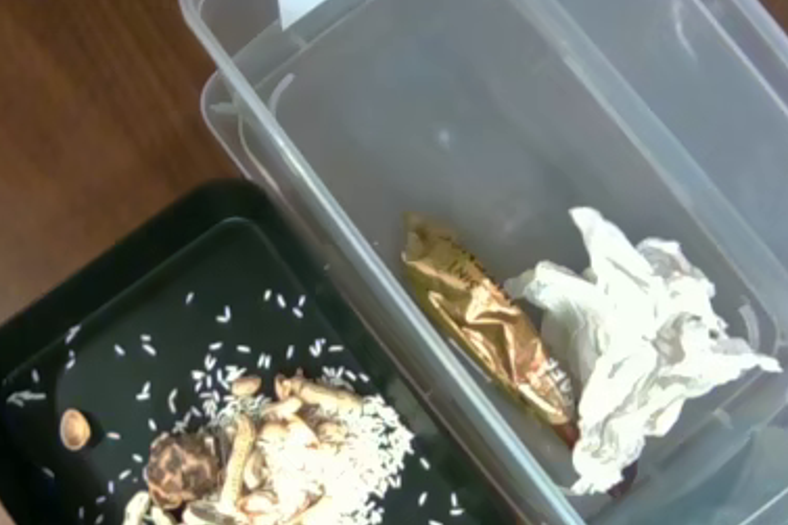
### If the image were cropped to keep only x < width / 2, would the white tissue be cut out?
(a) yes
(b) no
a

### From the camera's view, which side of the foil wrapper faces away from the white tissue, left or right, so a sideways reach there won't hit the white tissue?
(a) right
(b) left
b

